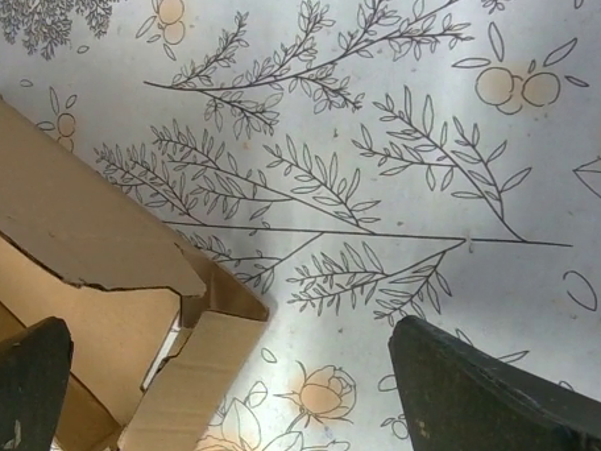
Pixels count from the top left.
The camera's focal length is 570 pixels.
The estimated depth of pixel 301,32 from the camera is 6.7 inches.
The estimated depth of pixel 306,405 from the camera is 7.0 inches.
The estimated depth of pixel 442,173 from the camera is 6.2 inches.
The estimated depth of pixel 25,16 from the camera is 8.5 inches.
